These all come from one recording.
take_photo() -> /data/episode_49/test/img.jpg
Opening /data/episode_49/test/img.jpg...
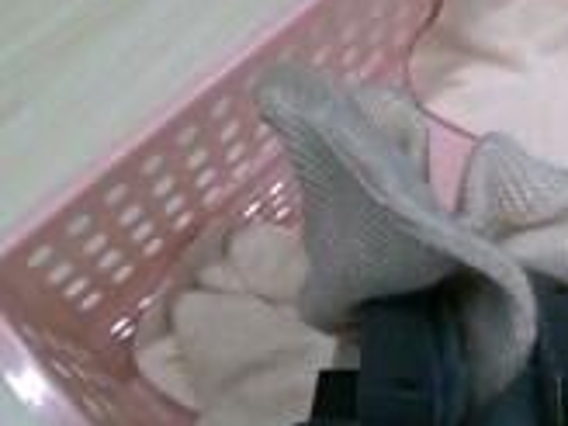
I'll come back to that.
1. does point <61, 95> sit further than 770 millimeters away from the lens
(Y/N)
N
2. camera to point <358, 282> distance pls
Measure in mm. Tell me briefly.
Approximately 105 millimeters.
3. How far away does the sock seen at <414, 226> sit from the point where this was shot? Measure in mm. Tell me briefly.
Looks like 93 millimeters.
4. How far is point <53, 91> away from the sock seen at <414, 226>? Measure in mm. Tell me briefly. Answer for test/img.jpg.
roughly 285 millimeters
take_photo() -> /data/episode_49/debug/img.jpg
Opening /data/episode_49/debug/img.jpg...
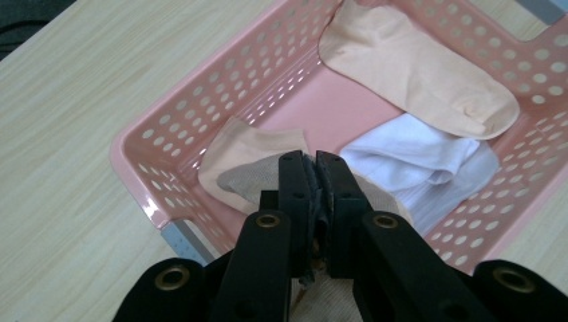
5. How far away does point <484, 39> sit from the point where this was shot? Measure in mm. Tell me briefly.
The depth is 247 millimeters.
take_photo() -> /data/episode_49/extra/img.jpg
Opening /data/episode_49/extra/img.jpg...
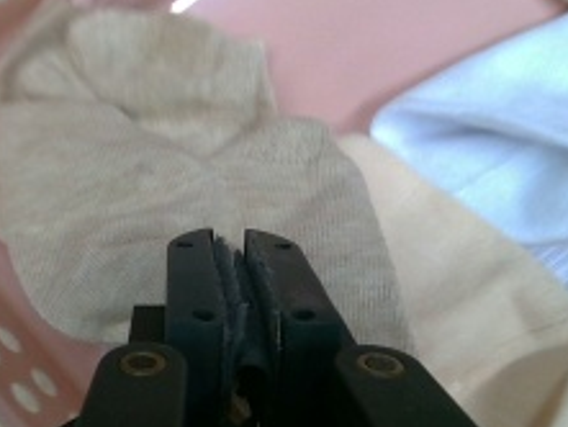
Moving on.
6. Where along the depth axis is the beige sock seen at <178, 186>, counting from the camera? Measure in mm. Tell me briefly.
It's 133 millimeters away.
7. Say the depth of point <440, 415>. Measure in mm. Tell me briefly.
Somewhere near 66 millimeters.
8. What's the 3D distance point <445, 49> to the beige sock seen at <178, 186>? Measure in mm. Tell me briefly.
Estimated: 101 millimeters.
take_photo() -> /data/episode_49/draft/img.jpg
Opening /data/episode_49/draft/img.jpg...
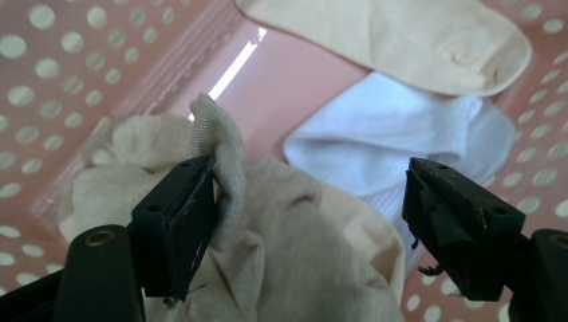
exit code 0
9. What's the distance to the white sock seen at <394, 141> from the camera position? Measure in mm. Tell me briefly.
The camera is 144 millimeters from the white sock seen at <394, 141>.
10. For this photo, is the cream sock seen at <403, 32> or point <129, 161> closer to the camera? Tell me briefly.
It's point <129, 161>.
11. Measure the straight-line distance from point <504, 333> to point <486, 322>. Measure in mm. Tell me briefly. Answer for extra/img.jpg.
It's about 5 millimeters.
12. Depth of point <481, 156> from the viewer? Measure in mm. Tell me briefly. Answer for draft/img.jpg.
Roughly 157 millimeters.
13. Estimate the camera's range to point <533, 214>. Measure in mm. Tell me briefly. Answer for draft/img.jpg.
It's 118 millimeters away.
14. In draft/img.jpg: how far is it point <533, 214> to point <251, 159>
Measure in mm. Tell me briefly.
Just about 134 millimeters.
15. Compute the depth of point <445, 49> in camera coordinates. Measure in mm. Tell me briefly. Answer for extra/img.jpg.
The camera is 187 millimeters from point <445, 49>.
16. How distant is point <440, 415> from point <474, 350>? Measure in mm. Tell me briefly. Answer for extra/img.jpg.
Around 91 millimeters, point to point.
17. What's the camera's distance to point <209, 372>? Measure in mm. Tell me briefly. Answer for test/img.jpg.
About 279 millimeters from the camera.
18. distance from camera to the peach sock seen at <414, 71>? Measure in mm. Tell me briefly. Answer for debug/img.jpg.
Estimated at 271 millimeters.
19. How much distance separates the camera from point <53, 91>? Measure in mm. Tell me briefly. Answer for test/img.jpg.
Approximately 349 millimeters.
